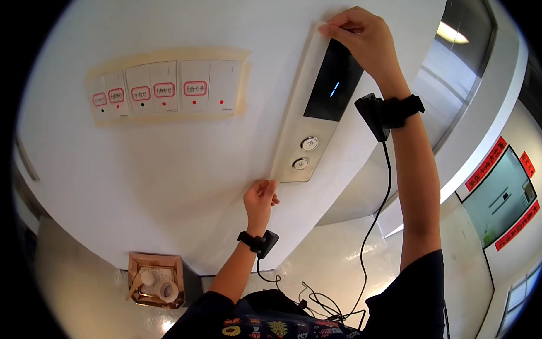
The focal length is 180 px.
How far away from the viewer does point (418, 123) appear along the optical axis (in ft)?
0.490

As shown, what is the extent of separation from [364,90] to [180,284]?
0.945 meters

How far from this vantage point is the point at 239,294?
1.070ft

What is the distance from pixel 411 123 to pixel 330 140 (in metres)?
0.192

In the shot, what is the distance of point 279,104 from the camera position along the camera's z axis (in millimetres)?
273

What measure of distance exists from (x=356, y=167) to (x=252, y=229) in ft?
0.999

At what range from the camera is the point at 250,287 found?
1.305 m

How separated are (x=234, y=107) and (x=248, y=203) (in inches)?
8.05

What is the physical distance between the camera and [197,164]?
331 millimetres

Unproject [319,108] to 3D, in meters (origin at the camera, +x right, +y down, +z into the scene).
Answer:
(0.077, -0.099, 0.270)

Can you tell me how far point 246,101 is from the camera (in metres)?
0.254

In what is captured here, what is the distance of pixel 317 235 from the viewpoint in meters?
1.613

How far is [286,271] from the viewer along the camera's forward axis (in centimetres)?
137.8

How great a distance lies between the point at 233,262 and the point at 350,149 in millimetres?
358

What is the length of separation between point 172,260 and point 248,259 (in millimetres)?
600

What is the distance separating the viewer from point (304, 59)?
0.210 meters

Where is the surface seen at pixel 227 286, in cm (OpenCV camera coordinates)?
(-9.6, 24.5, 31.1)

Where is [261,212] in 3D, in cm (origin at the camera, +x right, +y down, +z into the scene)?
(-1.9, 8.9, 36.5)
